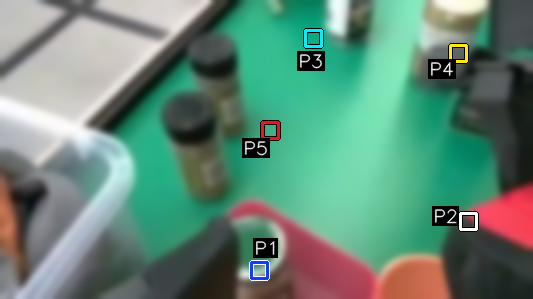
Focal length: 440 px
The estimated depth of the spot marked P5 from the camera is 0.482 meters.
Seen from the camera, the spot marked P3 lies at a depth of 0.579 meters.
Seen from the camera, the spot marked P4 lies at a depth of 0.232 meters.
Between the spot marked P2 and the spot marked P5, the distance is 0.390 meters.
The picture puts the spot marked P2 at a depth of 0.095 meters.
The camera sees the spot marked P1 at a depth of 0.263 meters.
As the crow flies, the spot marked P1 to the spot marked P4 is 0.170 meters.
